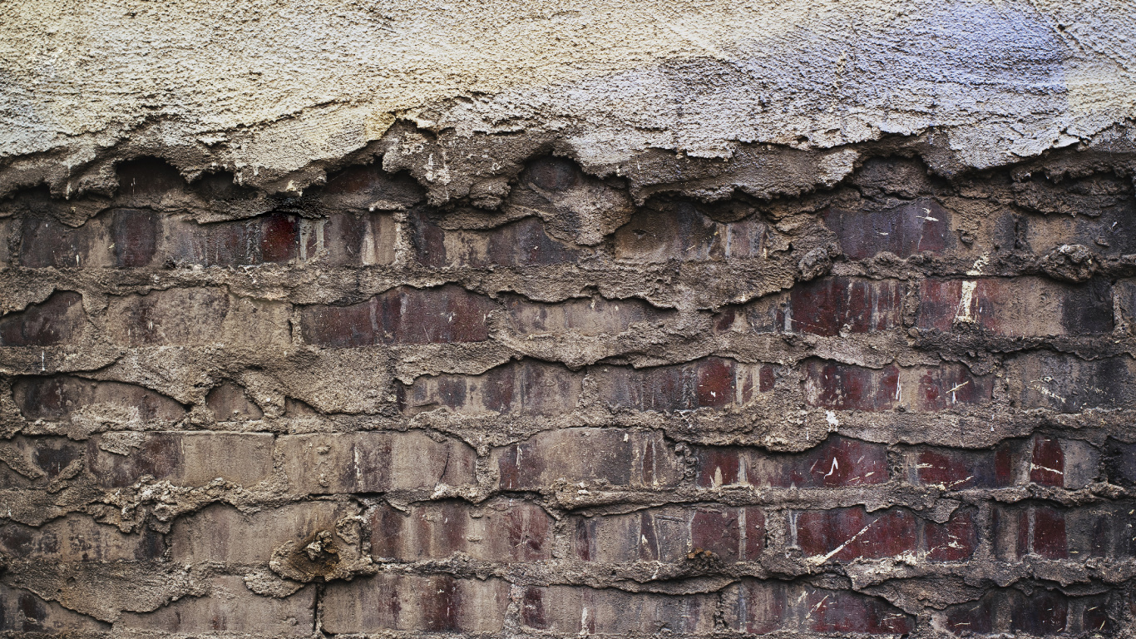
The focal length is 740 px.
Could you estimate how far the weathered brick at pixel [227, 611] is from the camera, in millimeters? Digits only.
772
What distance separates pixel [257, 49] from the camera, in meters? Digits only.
0.746
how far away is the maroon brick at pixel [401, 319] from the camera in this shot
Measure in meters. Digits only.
0.764
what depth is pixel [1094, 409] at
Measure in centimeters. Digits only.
74.2
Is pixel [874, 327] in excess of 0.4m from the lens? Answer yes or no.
yes
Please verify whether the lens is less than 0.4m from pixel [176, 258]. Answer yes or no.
no
